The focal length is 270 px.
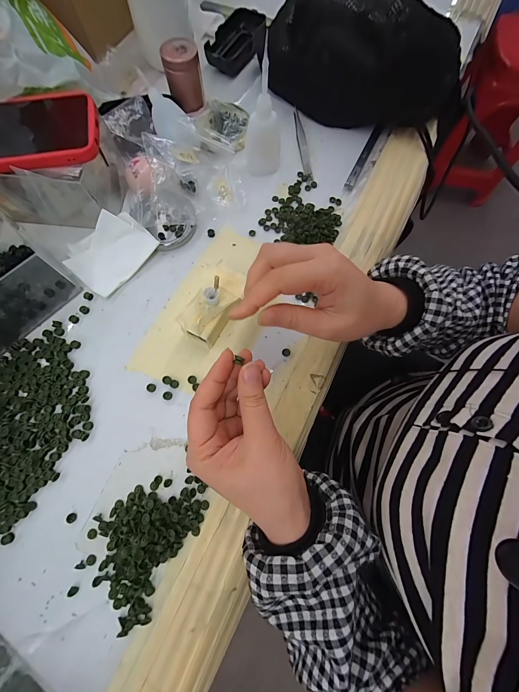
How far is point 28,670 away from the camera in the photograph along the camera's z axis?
0.714ft

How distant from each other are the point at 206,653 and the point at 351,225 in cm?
44.7

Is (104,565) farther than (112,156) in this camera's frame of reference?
No

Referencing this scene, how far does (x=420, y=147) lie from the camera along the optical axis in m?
0.365

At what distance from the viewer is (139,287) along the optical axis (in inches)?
12.13

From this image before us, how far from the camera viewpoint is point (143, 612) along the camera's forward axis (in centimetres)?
22.9

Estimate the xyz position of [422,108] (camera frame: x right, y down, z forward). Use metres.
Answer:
(0.220, -0.320, 0.361)

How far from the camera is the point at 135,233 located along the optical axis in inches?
12.10

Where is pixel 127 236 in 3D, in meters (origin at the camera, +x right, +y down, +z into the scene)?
(-0.151, -0.125, 0.306)

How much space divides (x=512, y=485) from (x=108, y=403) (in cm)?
32.3

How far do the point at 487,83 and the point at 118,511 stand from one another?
4.917 ft

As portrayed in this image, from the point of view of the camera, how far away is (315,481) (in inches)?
9.05

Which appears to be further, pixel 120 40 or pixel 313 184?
pixel 120 40

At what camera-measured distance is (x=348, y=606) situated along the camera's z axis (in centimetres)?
18.3

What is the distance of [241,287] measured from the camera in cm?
27.8

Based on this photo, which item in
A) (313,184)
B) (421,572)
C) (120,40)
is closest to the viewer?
(421,572)

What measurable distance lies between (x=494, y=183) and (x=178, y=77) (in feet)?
4.961

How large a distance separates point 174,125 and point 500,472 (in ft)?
1.492

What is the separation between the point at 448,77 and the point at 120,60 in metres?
0.453

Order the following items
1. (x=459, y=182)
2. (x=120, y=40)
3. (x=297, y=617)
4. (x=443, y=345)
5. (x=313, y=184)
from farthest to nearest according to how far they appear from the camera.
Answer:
(x=459, y=182) > (x=120, y=40) > (x=313, y=184) > (x=443, y=345) > (x=297, y=617)

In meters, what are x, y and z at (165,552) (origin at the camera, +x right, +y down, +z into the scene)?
(-0.083, 0.182, 0.238)

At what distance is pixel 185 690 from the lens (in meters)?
0.215
